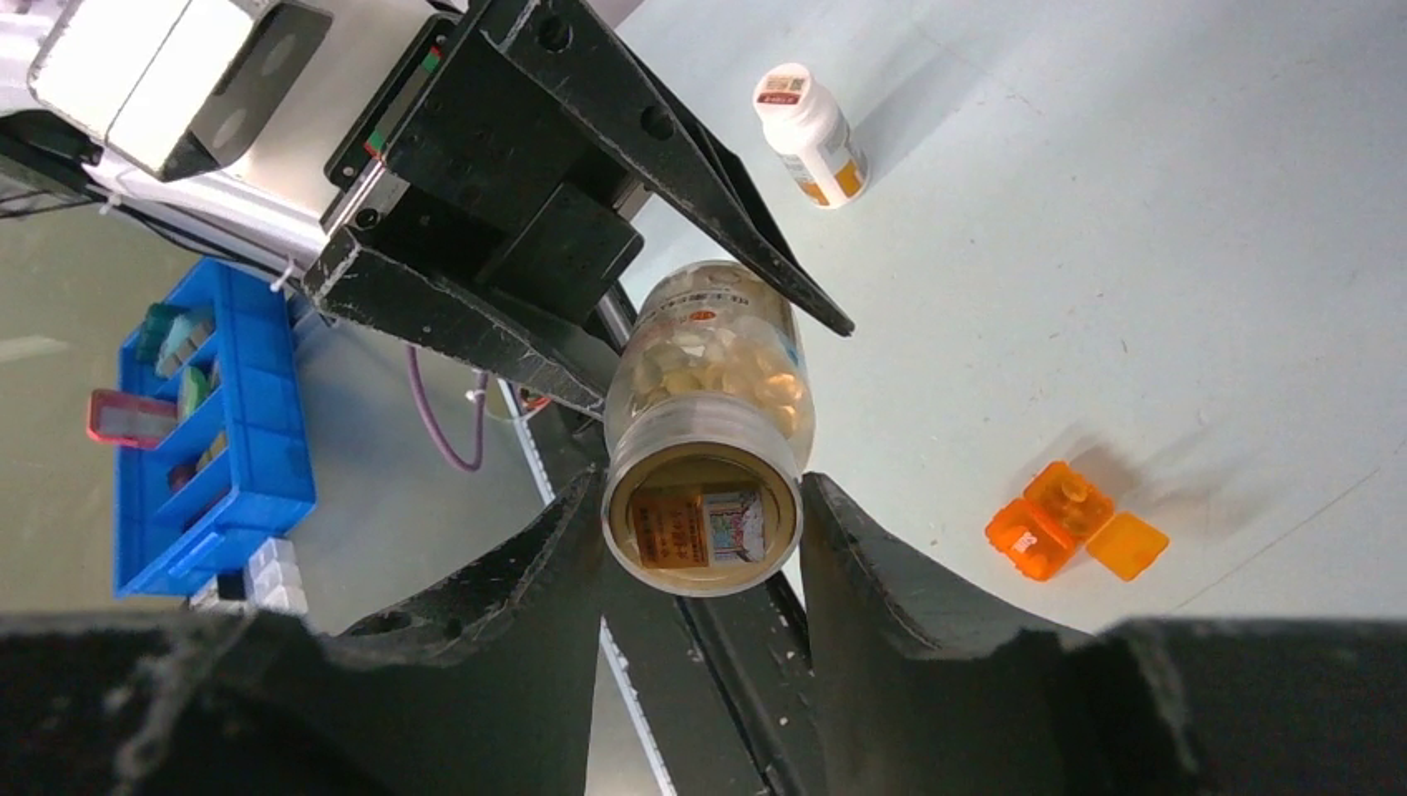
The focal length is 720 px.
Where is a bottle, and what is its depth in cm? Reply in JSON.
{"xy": [793, 103], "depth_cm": 43.2}
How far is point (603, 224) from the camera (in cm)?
23.1
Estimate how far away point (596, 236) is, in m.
0.232
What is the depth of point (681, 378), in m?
0.151
